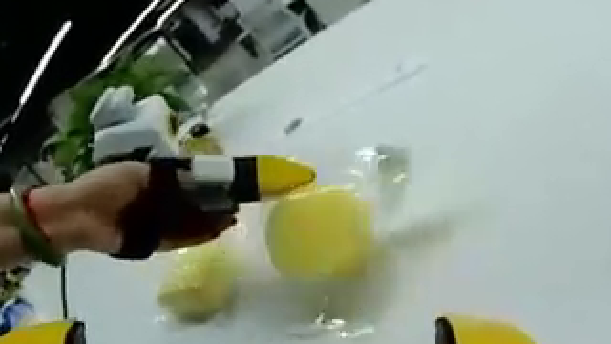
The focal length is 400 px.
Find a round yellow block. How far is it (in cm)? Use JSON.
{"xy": [317, 230], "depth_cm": 30.2}
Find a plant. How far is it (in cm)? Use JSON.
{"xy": [147, 79], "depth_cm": 95.6}
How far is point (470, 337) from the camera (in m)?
0.086
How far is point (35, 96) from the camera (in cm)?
518.3
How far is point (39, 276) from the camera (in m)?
1.360
